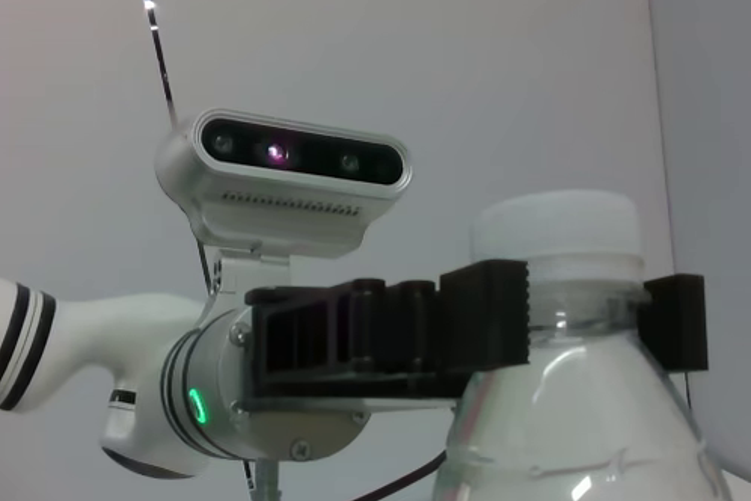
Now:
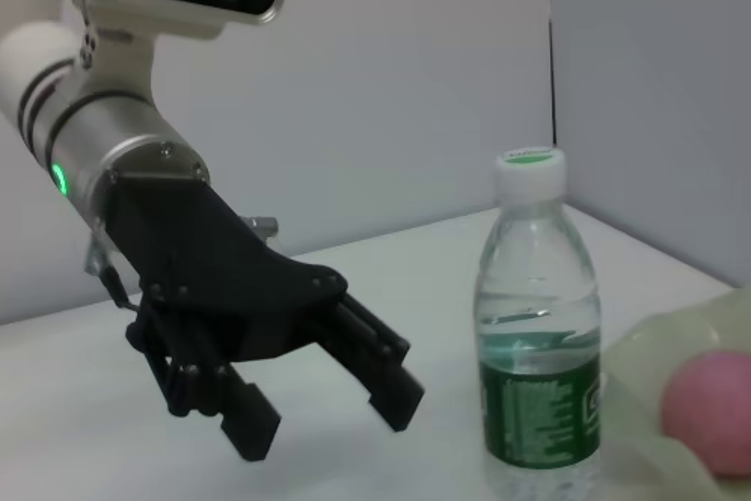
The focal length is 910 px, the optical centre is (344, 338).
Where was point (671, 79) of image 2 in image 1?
out of view
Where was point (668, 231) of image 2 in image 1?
out of view
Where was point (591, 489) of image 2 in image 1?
out of view
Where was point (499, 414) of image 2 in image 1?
out of view
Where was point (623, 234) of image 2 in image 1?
out of view
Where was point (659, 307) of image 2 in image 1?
out of view
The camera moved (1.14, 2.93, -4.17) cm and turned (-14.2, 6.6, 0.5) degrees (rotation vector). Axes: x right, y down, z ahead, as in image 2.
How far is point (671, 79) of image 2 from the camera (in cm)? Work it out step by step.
Same point in image 1: out of view, so can't triangulate
Depth by eye: about 68.2 cm
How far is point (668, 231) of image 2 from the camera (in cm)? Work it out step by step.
Same point in image 1: out of view, so can't triangulate
Depth by eye: about 73.5 cm
